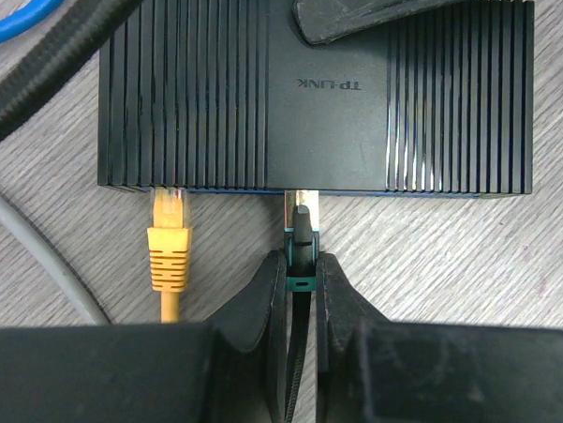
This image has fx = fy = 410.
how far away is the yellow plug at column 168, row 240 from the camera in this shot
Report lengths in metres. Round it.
~0.13 m
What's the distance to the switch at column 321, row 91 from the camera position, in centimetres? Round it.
~13 cm
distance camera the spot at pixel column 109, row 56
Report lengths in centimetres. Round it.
~12 cm
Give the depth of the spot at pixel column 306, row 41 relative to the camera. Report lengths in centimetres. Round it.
~13 cm
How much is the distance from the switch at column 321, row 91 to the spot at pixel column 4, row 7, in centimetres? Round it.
~12 cm
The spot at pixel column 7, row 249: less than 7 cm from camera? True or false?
False
